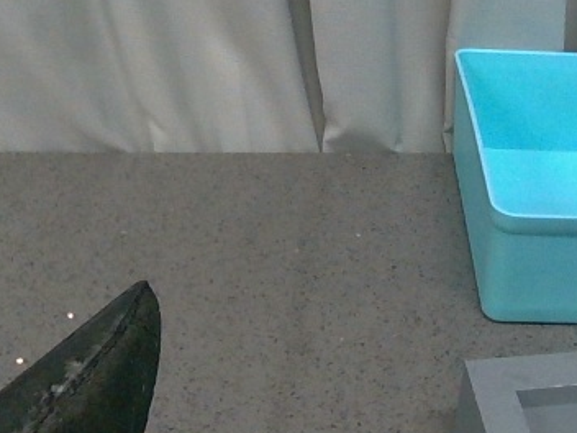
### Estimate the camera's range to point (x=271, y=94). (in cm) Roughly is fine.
About 59 centimeters.

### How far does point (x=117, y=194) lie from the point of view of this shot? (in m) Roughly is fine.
0.59 meters or so.

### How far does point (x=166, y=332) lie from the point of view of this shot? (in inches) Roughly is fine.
It's roughly 18 inches from the lens.

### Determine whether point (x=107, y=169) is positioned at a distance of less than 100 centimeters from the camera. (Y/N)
Y

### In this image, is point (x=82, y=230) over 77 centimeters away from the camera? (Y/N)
N

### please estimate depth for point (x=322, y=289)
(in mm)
478 millimeters.

